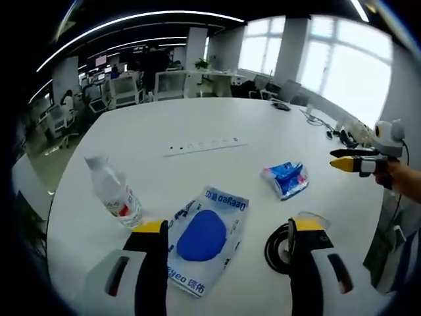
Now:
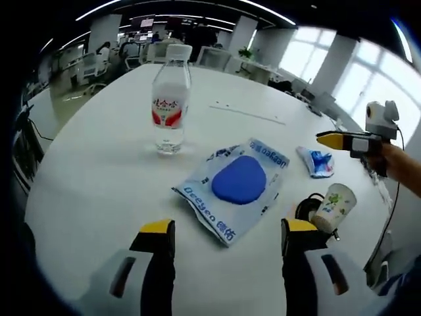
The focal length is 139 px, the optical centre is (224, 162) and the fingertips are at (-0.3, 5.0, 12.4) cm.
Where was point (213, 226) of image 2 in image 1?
[185, 286]
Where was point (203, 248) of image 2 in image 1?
[180, 303]
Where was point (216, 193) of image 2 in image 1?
[182, 256]
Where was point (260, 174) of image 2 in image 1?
[220, 226]
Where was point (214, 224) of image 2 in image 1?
[186, 284]
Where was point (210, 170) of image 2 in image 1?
[173, 236]
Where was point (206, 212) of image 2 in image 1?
[177, 276]
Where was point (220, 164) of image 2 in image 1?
[180, 228]
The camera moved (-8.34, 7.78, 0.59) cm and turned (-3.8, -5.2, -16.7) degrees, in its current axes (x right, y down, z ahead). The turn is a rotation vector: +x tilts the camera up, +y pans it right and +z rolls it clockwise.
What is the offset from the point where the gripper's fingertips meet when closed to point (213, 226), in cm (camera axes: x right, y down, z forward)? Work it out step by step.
Match in image 1: (185, 286)
Lens distortion: too large to triangulate
Depth by eye: about 15.4 cm
Right of the camera: about -1.3 cm
Down from the camera: about 7.7 cm
Offset = (right, down, depth) - fingertips = (-1.3, 7.7, 15.4) - (-0.3, 5.0, 12.4) = (-1.0, 2.7, 3.0) cm
Between the fingers? no
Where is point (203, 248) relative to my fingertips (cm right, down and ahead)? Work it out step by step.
Match in image 1: (180, 303)
Lens distortion: too large to triangulate
Depth by eye: about 14.8 cm
Right of the camera: about -2.5 cm
Down from the camera: about 10.7 cm
Offset = (right, down, depth) - fingertips = (-2.5, 10.7, 14.8) - (-0.3, 5.0, 12.4) = (-2.2, 5.7, 2.4) cm
Between the fingers? no
